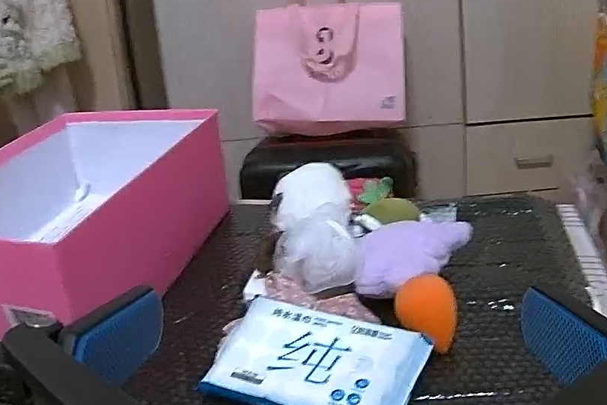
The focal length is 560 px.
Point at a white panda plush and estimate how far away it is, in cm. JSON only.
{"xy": [311, 199], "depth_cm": 47.1}
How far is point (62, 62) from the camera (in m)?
1.231
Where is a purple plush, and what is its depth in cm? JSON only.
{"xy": [409, 256], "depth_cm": 41.1}
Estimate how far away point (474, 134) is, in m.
1.319
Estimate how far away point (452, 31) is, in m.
1.235
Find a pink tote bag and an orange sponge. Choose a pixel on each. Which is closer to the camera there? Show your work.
Pink tote bag: at (330, 63), depth ≈ 114.7 cm
Orange sponge: at (428, 308), depth ≈ 35.2 cm
Compare the depths: 35.2 < 114.7
Closer to the camera: orange sponge
